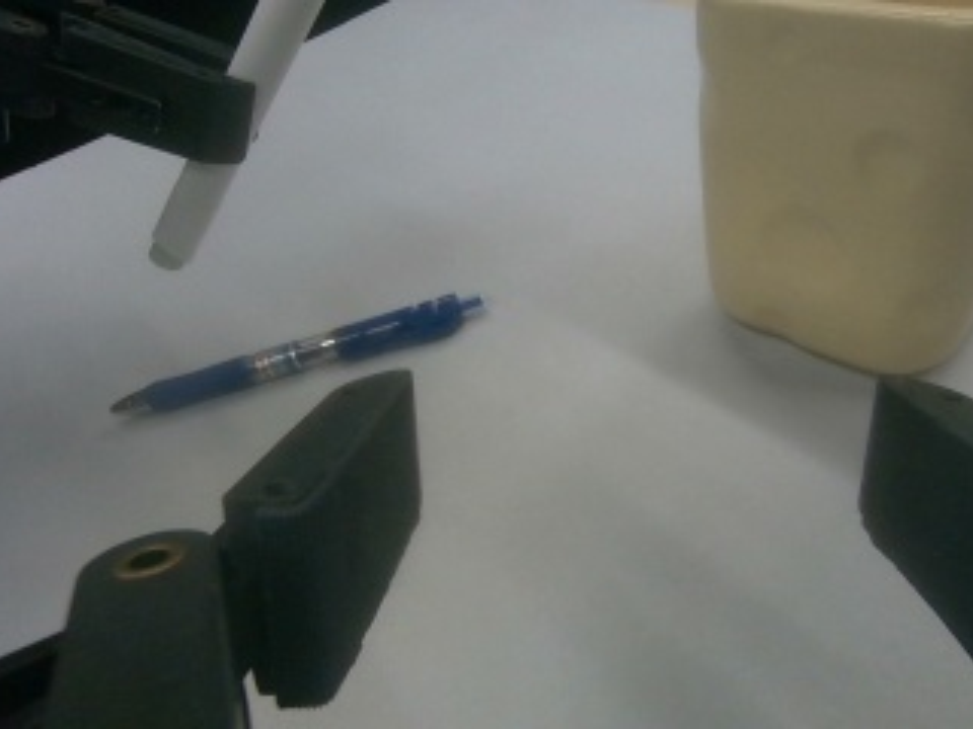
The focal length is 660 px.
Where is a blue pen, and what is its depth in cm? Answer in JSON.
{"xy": [302, 353], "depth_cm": 25.3}
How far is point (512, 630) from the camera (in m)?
0.17
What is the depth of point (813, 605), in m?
0.17
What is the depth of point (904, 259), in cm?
17.0
